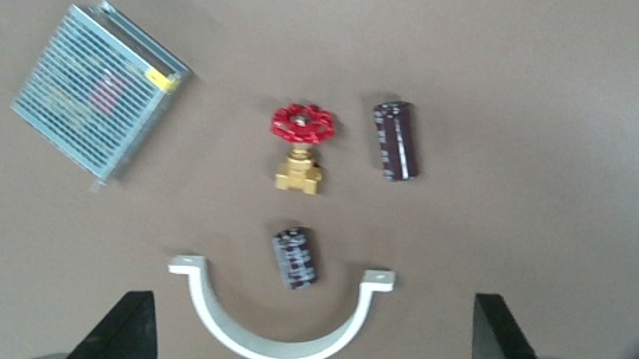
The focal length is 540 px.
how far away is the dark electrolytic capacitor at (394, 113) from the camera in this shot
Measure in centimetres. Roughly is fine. 43
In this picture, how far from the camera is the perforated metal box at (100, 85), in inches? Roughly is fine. 18
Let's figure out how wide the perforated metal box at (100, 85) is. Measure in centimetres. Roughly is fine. 11
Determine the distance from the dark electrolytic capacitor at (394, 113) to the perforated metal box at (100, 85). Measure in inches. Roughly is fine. 10
